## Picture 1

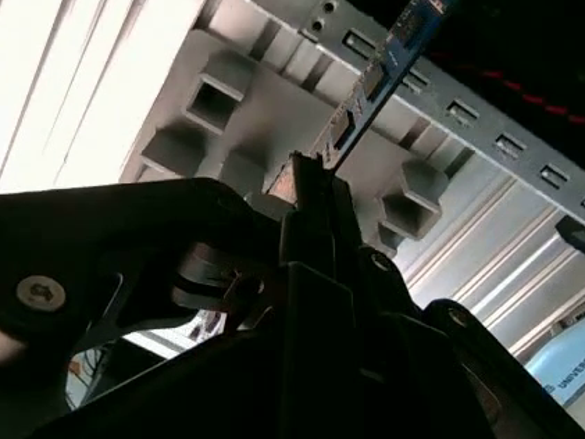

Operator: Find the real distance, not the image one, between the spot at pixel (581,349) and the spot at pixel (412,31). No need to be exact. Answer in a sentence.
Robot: The direct distance between the spot at pixel (581,349) and the spot at pixel (412,31) works out to 0.36 m.
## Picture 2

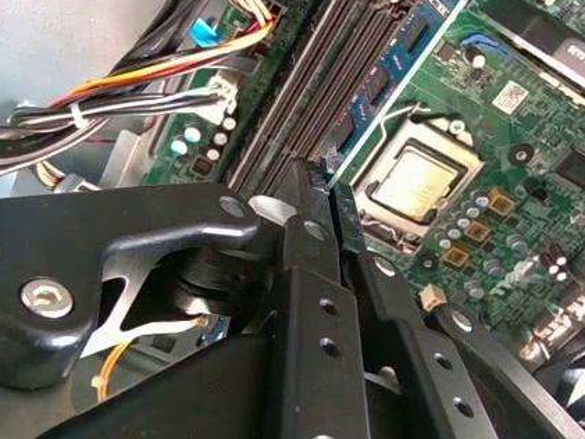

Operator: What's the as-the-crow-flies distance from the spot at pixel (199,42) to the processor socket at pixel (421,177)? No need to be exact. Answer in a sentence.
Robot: In the real scene, the spot at pixel (199,42) and the processor socket at pixel (421,177) are separated by 0.13 m, point to point.
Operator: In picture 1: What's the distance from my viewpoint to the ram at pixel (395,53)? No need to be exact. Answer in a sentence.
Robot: The z-distance from the camera to the ram at pixel (395,53) is 0.16 m.
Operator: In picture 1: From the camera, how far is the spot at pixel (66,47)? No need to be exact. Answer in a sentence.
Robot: From where the picture was taken, the spot at pixel (66,47) is about 0.36 m away.
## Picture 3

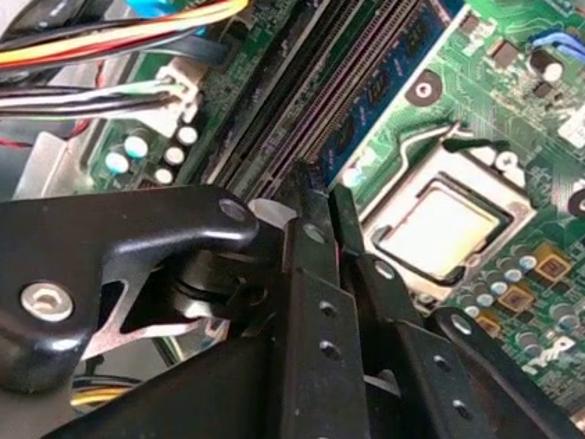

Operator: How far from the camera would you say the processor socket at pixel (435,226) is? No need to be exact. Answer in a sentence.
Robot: Seen from the camera, the processor socket at pixel (435,226) lies at a depth of 0.20 m.
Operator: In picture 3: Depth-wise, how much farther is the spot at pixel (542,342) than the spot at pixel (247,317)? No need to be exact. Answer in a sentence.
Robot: The difference in camera distance, the spot at pixel (542,342) minus the spot at pixel (247,317), is 0.12 m.
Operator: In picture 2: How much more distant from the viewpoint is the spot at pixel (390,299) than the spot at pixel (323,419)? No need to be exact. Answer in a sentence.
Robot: The spot at pixel (390,299) is farther from the camera than the spot at pixel (323,419) by 0.05 m.
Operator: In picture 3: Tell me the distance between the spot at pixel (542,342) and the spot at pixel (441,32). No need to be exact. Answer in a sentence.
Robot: From the spot at pixel (542,342) to the spot at pixel (441,32) it is 0.15 m.
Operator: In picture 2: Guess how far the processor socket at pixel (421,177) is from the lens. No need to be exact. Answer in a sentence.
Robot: The processor socket at pixel (421,177) lies at roughly 0.27 m from the camera.
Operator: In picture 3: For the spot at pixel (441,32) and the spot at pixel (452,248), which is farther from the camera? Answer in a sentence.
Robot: Out of the spot at pixel (441,32) and the spot at pixel (452,248), the one further from the camera is the spot at pixel (452,248).
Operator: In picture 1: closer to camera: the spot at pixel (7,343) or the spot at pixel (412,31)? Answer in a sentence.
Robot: Between the spot at pixel (7,343) and the spot at pixel (412,31), the lens is nearest to the spot at pixel (7,343).
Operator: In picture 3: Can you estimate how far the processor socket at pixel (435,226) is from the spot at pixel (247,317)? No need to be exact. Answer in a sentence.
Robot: Between the spot at pixel (247,317) and the processor socket at pixel (435,226), the distance is 0.11 m.
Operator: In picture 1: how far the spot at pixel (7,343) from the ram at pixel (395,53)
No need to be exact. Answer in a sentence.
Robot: The ram at pixel (395,53) lies at a distance from the spot at pixel (7,343) of about 0.13 m.
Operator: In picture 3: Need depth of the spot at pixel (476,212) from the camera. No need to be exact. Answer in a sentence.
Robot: Measured from the camera, the spot at pixel (476,212) is 0.20 m away.
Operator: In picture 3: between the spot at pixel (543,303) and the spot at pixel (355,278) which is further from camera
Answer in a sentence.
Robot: Of the pair the spot at pixel (543,303) and the spot at pixel (355,278), the one farther out is the spot at pixel (543,303).
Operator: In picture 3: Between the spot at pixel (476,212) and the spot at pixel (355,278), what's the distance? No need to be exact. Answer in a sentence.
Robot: From the spot at pixel (476,212) to the spot at pixel (355,278) it is 0.08 m.
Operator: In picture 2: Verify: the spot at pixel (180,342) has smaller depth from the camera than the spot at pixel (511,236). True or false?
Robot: false
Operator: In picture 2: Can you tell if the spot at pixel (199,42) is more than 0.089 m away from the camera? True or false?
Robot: true
